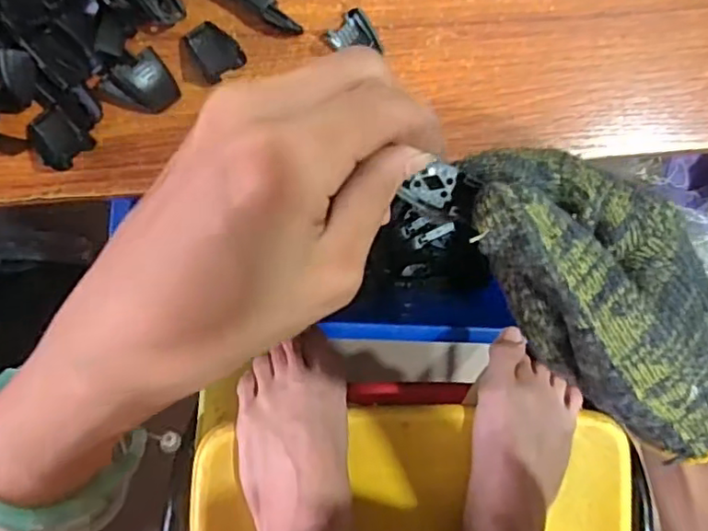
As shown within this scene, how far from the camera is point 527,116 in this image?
26.2 centimetres

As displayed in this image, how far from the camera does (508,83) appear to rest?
10.23 inches

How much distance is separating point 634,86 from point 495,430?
0.932ft

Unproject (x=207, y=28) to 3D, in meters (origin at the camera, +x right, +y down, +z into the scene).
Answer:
(-0.061, -0.100, 0.252)

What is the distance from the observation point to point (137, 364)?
16.7cm

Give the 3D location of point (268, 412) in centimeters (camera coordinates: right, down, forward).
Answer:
(-5.8, 10.2, 45.7)

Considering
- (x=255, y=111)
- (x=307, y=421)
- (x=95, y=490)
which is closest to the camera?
(x=255, y=111)

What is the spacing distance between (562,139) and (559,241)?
0.09 m

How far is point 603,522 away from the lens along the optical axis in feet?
1.59

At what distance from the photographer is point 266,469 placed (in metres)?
0.46

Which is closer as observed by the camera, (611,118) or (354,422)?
(611,118)

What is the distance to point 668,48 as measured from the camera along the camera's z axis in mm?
258

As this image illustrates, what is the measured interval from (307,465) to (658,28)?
0.35 meters

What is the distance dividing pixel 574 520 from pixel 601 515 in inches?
1.05

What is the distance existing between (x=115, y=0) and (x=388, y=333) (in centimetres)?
39.6

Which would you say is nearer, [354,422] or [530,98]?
[530,98]

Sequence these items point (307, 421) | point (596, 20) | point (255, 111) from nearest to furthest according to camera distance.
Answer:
1. point (255, 111)
2. point (596, 20)
3. point (307, 421)

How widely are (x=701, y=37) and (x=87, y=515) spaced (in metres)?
0.31

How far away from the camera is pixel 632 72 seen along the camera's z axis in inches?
10.27

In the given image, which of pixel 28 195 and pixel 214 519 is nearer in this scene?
pixel 28 195

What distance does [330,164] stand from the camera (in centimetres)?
15.1

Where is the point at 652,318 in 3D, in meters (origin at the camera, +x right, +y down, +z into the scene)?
(0.098, 0.017, 0.193)

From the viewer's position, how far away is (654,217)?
19.7 centimetres
